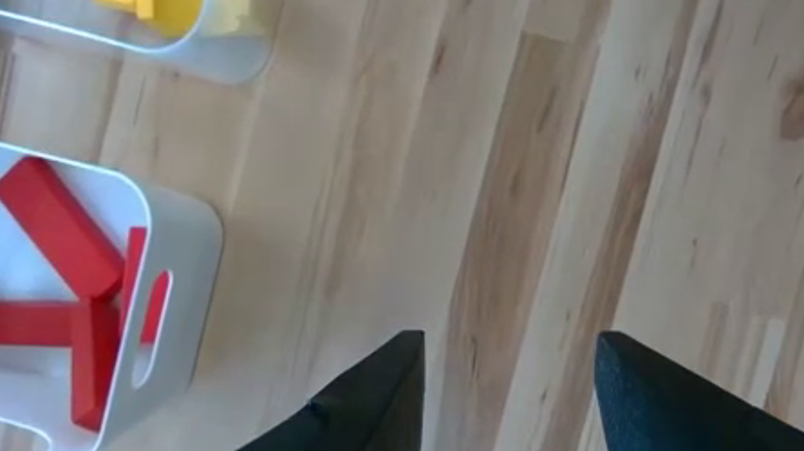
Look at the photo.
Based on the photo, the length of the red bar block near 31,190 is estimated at 93 mm.
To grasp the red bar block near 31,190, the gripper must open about 31 mm.
